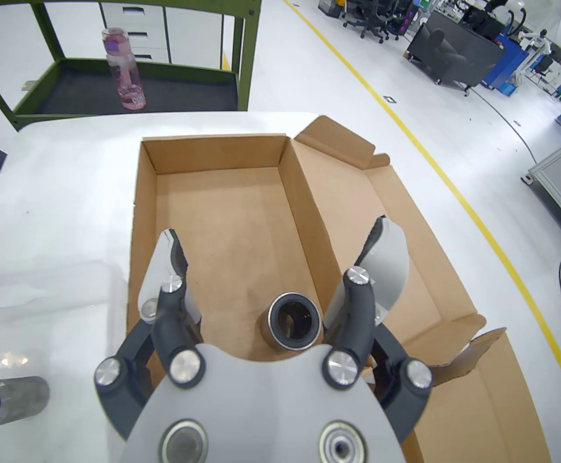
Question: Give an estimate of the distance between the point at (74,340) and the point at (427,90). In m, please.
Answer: 3.495 metres

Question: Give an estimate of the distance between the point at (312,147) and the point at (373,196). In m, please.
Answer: 0.153 metres

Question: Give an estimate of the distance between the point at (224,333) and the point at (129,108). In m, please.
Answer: 0.783 metres

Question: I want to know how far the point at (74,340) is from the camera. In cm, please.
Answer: 21.6 centimetres

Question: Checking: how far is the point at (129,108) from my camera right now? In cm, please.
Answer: 66.7 centimetres

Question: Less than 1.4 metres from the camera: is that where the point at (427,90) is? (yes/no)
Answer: no

